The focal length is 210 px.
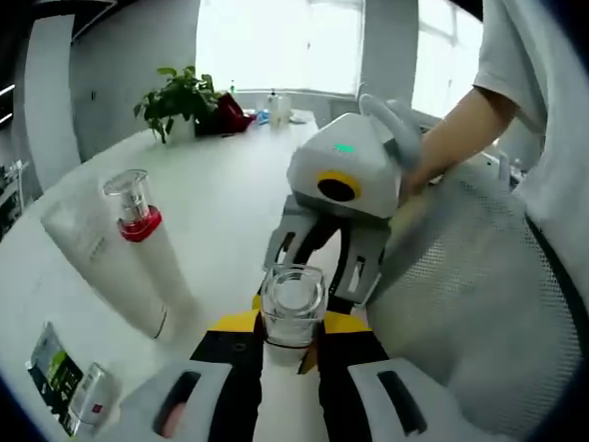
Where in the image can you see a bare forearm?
(452, 141)

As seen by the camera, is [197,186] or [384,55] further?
[384,55]

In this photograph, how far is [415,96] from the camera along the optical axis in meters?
1.88

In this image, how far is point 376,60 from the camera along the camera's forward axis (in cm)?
165.7

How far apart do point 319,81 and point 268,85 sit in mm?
560

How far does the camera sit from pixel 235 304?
0.23 metres

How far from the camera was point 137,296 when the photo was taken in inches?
5.23

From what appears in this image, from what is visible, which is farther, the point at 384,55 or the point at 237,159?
the point at 384,55

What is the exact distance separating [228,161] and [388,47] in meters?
2.30

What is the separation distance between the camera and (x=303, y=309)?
8.7 centimetres

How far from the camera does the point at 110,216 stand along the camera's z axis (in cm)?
11.2

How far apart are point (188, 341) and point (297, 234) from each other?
172 millimetres

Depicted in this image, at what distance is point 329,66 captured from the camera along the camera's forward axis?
1.79 m

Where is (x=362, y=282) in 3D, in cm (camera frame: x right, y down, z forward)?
(5.0, 4.5, 14.5)

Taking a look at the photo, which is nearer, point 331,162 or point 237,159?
point 331,162

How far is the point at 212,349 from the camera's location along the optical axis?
0.07 metres

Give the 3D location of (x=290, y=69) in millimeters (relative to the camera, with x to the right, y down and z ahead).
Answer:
(-37, -1591, 1819)

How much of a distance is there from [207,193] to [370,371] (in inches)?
17.85
